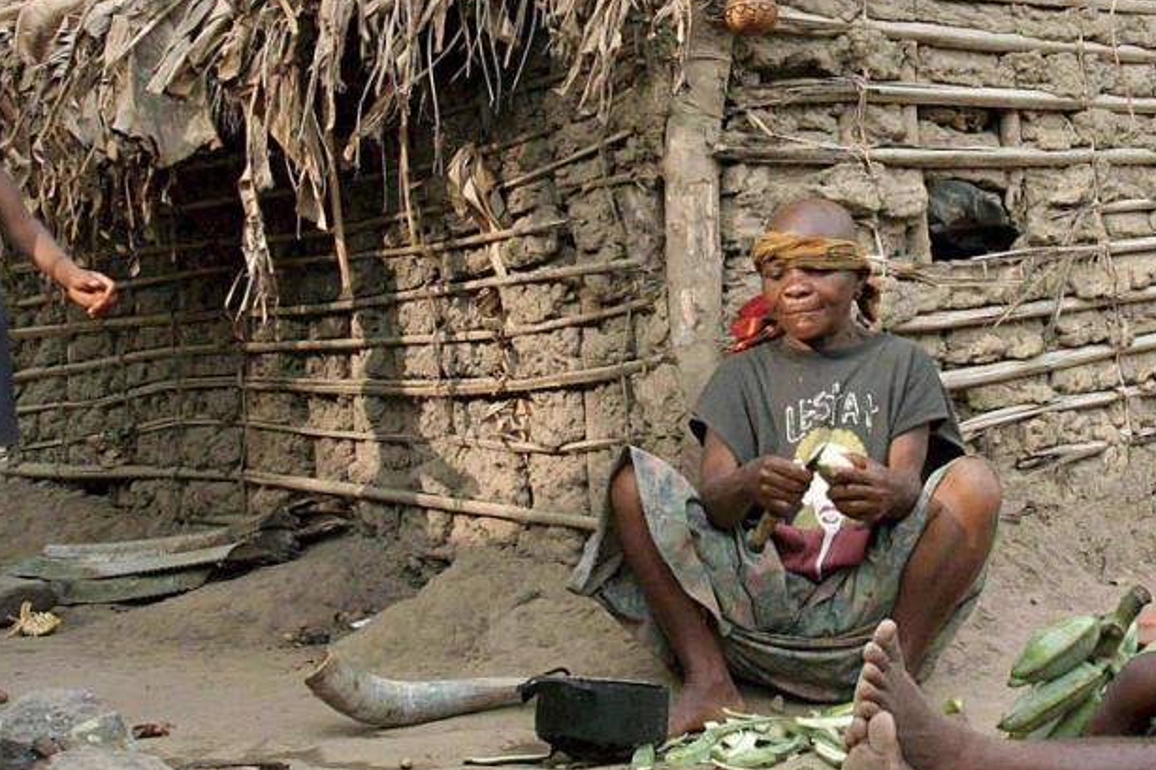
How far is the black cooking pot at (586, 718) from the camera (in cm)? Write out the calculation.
Endpoints: (519, 692), (669, 709)
True size ≈ 32.4 cm
Size in the image = √((669 − 519)² + (709 − 692)²) = 151 px
Focal length ≈ 1610 px
Depth = focal length × true size / size in the image = 1610 × 32.4 / 151 = 345.5 cm
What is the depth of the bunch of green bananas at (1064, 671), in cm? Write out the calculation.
Endpoints: (1135, 585), (1022, 738)
True size ≈ 36.0 cm
Size in the image = √((1135 − 1022)² + (738 − 585)²) = 190 px
Depth = focal length × true size / size in the image = 1610 × 36.0 / 190 = 305.1 cm
